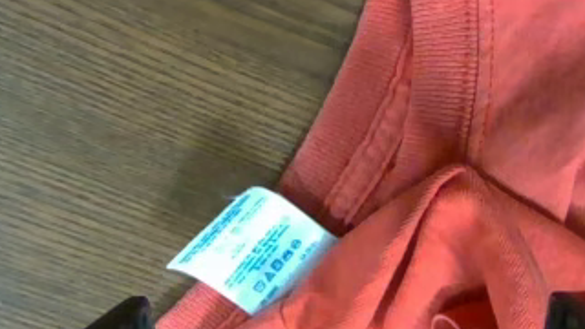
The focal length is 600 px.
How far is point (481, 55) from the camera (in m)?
0.168
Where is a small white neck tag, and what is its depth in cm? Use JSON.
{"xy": [262, 244], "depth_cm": 16.8}
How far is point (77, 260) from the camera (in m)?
0.167
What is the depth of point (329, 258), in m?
0.165
